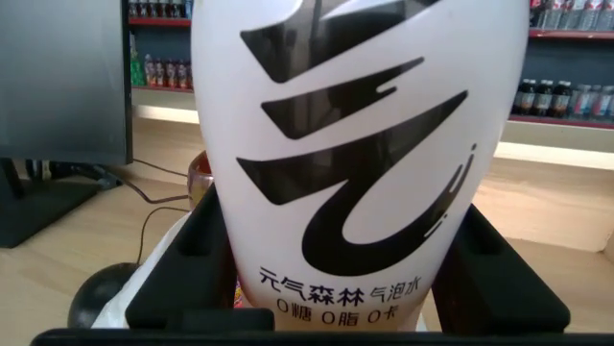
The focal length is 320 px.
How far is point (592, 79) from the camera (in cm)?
152.8
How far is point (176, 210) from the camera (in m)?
0.53
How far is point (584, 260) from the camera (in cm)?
43.4
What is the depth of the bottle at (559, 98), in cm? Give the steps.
Physical size ≈ 17.6 cm
Edges: (556, 117), (564, 80)
Size in the image = sqrt((564 - 556)^2 + (117 - 80)^2) = 38 px
Depth = focal length * physical size / size in the image = 320 * 17.6 / 38 = 148.2 cm
